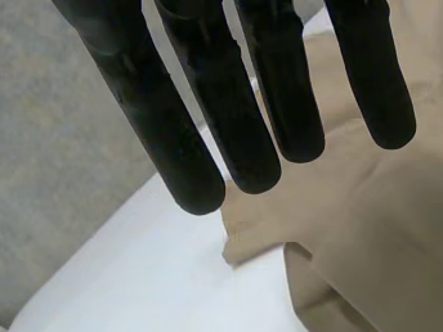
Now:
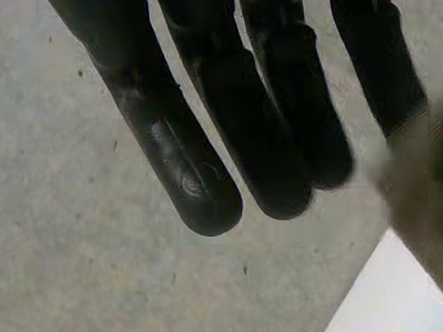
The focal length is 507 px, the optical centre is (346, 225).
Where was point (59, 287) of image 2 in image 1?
out of view
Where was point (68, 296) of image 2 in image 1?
out of view
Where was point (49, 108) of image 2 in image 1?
out of view
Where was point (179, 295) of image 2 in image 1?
[77, 91]
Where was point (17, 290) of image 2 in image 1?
out of view
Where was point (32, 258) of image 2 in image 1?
out of view
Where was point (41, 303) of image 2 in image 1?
out of view
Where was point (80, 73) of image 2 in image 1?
out of view
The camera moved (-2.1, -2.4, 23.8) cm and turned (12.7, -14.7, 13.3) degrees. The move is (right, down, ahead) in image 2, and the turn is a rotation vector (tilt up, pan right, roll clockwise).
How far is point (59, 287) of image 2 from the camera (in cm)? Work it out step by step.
In image 1: out of view, so can't triangulate
Depth ≈ 45.3 cm
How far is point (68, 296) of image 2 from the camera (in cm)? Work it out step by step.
In image 1: out of view, so can't triangulate
Depth ≈ 45.5 cm
